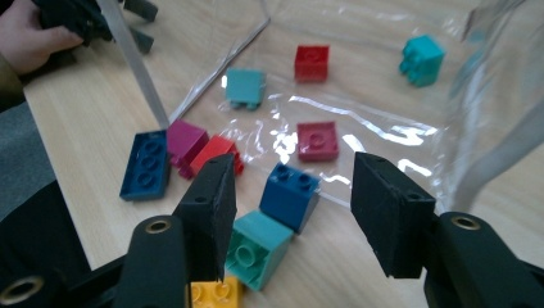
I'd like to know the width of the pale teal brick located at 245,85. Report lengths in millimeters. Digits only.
34
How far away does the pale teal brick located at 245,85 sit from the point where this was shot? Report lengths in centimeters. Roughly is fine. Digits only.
25
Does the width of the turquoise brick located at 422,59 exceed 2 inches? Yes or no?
no
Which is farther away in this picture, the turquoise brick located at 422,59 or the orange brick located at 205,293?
turquoise brick
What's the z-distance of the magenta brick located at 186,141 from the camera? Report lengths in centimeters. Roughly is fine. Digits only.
21
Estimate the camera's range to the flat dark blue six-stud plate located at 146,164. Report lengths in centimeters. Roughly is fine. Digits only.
23
